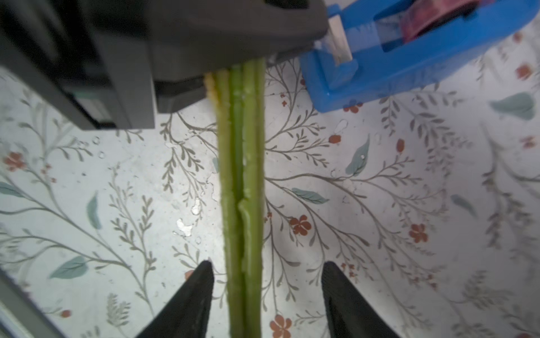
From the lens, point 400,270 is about 142 mm away.
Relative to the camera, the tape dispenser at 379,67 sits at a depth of 110 mm.
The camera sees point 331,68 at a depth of 106 mm.
